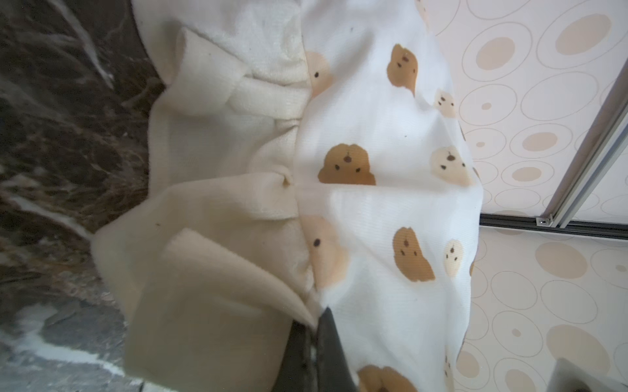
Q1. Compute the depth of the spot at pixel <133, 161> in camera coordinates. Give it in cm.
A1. 11.7

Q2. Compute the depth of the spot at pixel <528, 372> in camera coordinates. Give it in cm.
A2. 56.6

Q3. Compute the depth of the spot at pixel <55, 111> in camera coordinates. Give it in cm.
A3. 9.3

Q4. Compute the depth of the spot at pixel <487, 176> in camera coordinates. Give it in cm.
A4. 66.3

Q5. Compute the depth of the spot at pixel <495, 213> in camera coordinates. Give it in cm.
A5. 78.0

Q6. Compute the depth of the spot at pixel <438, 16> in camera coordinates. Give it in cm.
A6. 40.1

